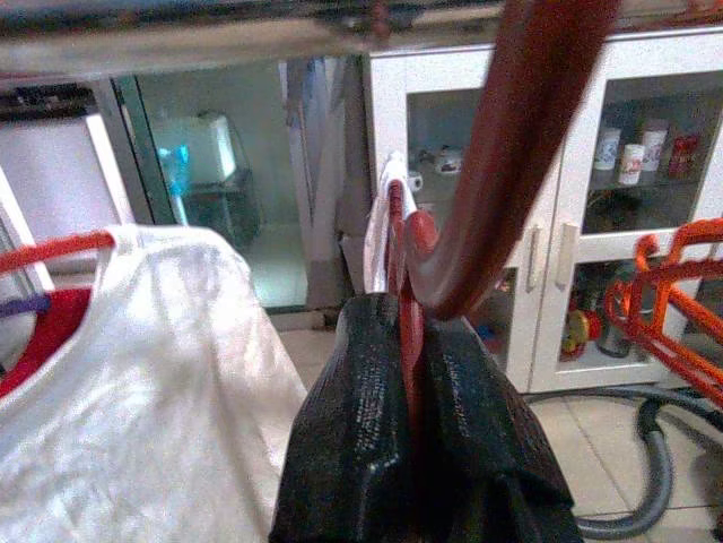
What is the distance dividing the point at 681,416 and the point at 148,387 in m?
1.155

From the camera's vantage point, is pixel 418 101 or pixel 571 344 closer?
pixel 418 101

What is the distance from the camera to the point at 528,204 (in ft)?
0.159

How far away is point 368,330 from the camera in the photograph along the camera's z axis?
74mm

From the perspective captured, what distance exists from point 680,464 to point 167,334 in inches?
41.40

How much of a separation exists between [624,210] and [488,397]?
1.039 metres

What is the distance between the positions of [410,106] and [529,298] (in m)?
0.464

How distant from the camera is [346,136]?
1.016m

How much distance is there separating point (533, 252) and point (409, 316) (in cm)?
91.6

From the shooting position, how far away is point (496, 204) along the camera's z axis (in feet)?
0.158

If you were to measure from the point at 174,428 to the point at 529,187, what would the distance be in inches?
11.19

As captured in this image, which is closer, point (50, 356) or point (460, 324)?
point (460, 324)

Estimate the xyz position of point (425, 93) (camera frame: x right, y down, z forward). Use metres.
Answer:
(0.110, -0.317, 0.807)

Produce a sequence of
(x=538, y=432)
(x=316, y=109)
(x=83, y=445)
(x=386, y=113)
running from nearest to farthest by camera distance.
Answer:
(x=538, y=432), (x=83, y=445), (x=386, y=113), (x=316, y=109)

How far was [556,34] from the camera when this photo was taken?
0.124 feet

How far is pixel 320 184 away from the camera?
1.133 metres

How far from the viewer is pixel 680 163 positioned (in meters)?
0.869

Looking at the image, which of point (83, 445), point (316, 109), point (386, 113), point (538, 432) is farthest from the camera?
point (316, 109)

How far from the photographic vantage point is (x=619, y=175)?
898mm

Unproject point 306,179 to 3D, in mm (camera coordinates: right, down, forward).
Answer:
(-147, -242, 1191)

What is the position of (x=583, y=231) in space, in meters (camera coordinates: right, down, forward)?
(0.462, -0.086, 0.954)

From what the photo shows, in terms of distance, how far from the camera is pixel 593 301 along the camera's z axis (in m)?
1.057

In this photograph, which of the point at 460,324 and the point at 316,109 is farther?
the point at 316,109
